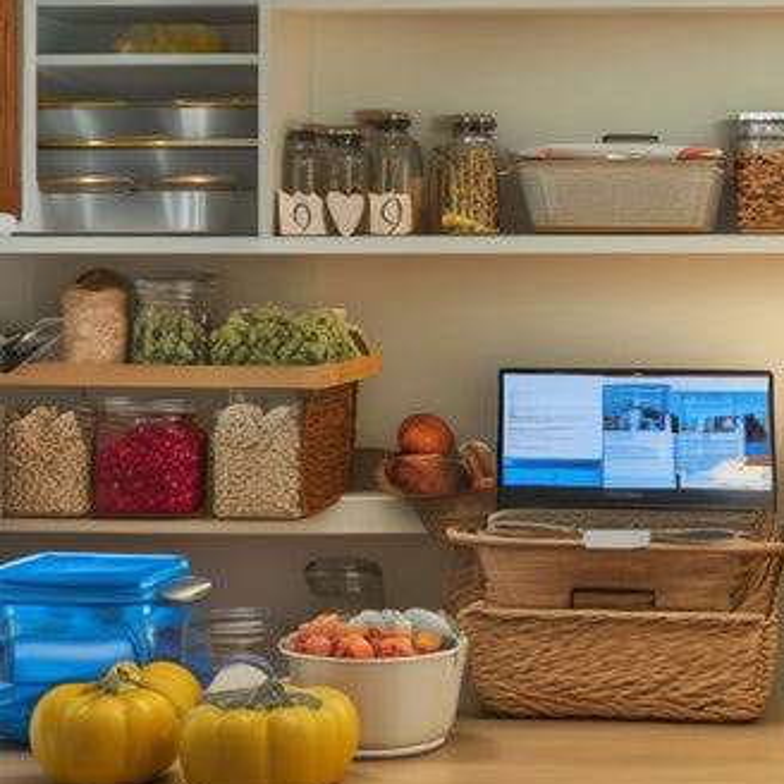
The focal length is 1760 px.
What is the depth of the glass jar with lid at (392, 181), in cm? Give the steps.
Endpoints: (395, 112), (396, 236)
Actual size ≈ 21.5 cm
Size in pixels = √((396 − 395)² + (236 − 112)²) = 124 px
Distance from the camera = focal length × actual size / size in pixels = 1760 × 21.5 / 124 = 305.2 cm
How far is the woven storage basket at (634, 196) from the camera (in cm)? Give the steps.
Endpoints: (523, 196), (721, 196)
Actual size ≈ 33.3 cm
Size in pixels = 721 − 523 = 198 px
Distance from the camera = focal length × actual size / size in pixels = 1760 × 33.3 / 198 = 296.0 cm
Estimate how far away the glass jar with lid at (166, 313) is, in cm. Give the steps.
Endpoints: (171, 272), (171, 365)
Actual size ≈ 15.4 cm
Size in pixels = 365 − 272 = 93 px
Distance from the camera = focal length × actual size / size in pixels = 1760 × 15.4 / 93 = 291.4 cm
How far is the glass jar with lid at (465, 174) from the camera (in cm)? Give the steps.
Endpoints: (465, 113), (465, 235)
Actual size ≈ 21.0 cm
Size in pixels = 235 − 113 = 122 px
Distance from the camera = focal length × actual size / size in pixels = 1760 × 21.0 / 122 = 303.0 cm
